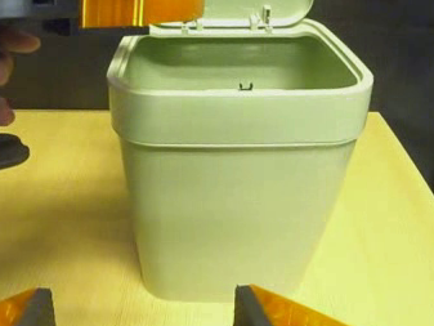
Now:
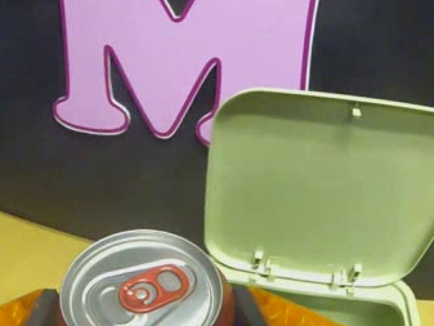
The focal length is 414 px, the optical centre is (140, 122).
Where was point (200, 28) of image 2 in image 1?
out of view
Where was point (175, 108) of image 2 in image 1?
out of view
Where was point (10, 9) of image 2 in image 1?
out of view
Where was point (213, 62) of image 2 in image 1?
out of view
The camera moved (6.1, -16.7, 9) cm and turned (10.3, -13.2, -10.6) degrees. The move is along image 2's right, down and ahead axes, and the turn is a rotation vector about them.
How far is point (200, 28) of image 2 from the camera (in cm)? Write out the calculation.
Same point in image 1: out of view, so can't triangulate
Depth ≈ 43.2 cm
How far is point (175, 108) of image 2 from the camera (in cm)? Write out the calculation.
Same point in image 1: out of view, so can't triangulate
Depth ≈ 49.4 cm
